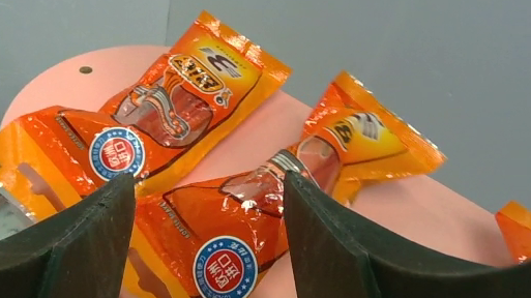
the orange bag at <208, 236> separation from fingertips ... 0.8 in
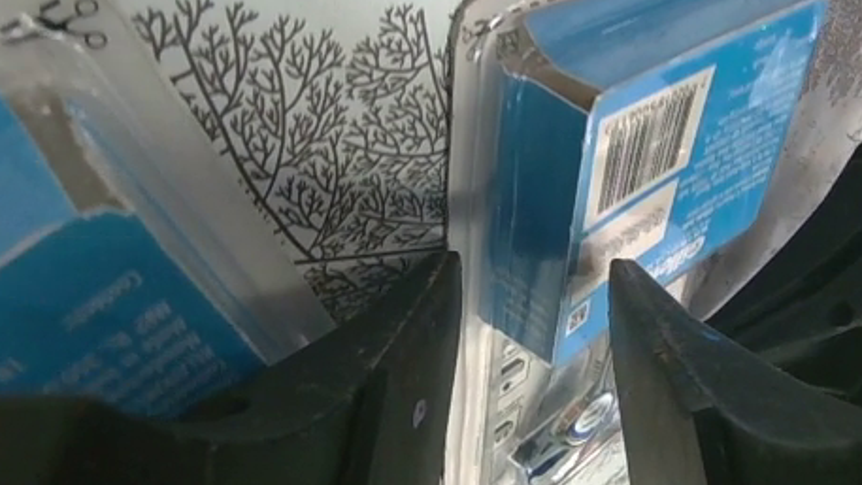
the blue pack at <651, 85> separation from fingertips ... 1.8 in
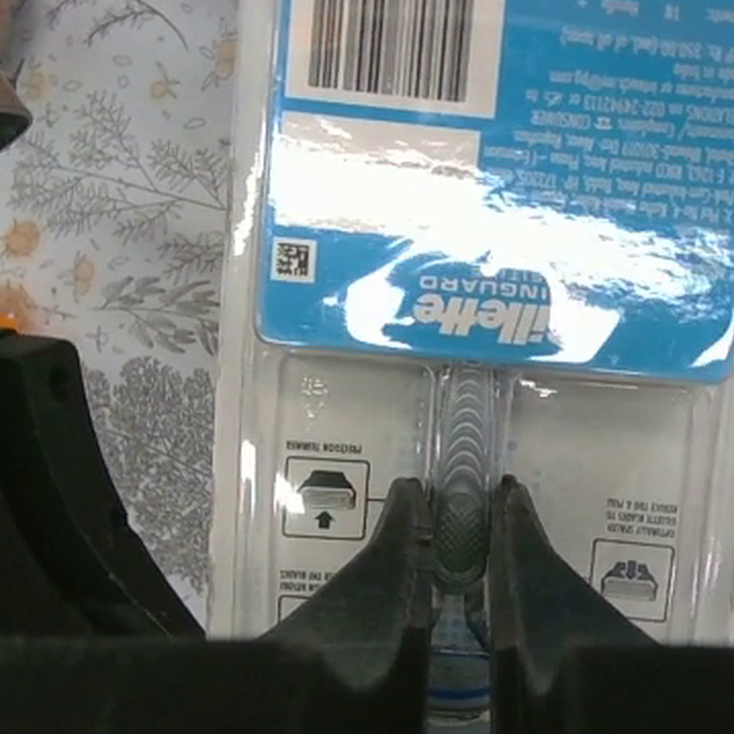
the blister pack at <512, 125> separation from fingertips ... 2.6 in
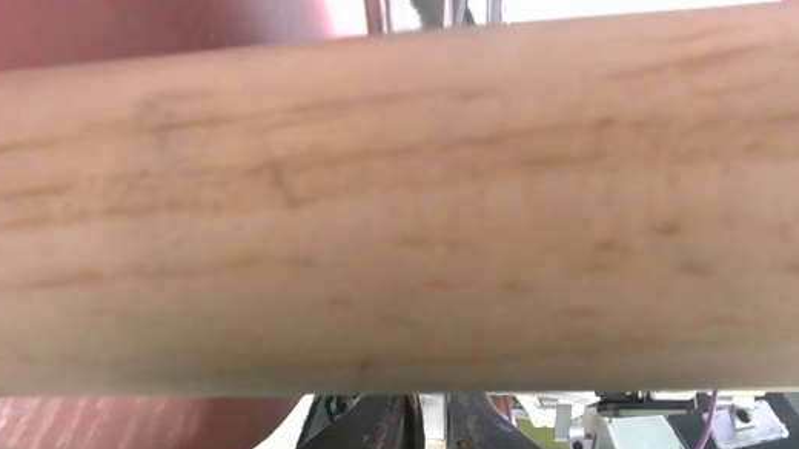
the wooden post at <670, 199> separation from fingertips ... 4.4 in
